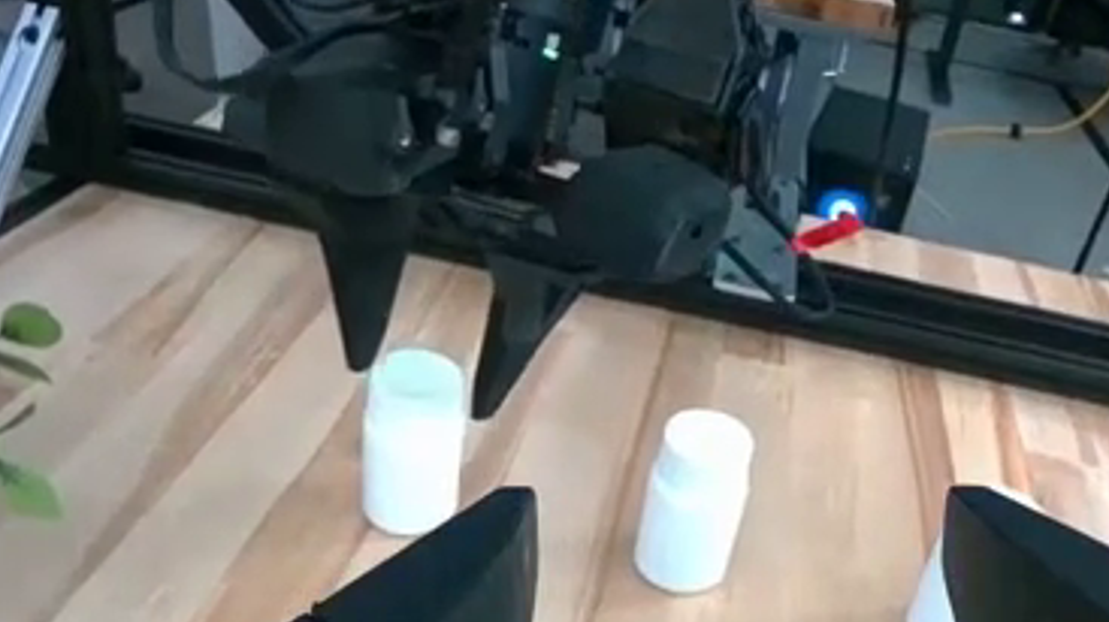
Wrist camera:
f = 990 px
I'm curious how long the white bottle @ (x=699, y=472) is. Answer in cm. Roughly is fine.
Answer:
8 centimetres
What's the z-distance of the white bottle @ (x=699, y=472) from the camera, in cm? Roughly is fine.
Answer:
38 centimetres
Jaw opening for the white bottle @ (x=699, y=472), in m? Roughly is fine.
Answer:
0.04 metres
